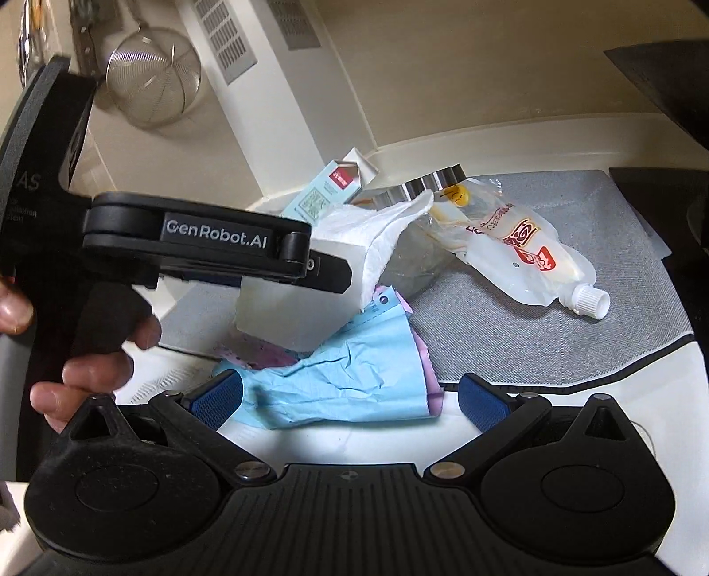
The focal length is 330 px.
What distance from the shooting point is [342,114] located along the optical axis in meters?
0.47

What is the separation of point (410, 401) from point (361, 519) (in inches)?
3.59

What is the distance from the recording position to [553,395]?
0.13 meters

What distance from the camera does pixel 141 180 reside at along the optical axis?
36.6 centimetres

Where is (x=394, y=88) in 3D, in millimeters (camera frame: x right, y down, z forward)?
(59, -331, 441)

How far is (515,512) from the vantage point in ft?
0.14

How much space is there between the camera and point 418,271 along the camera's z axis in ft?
0.78

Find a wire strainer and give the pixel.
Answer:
(153, 80)

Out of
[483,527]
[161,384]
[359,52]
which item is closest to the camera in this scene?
[483,527]

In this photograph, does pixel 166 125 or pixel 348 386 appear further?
pixel 166 125

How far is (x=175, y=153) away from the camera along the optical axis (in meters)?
0.40

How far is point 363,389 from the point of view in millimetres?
140

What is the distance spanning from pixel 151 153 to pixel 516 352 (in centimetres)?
48.6

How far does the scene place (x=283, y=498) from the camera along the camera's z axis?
49 millimetres

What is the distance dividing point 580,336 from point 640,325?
0.115ft

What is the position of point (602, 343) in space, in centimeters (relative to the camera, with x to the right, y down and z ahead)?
(12.3, 2.2, 13.2)

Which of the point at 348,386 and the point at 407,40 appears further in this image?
the point at 407,40

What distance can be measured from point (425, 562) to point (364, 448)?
0.376 feet
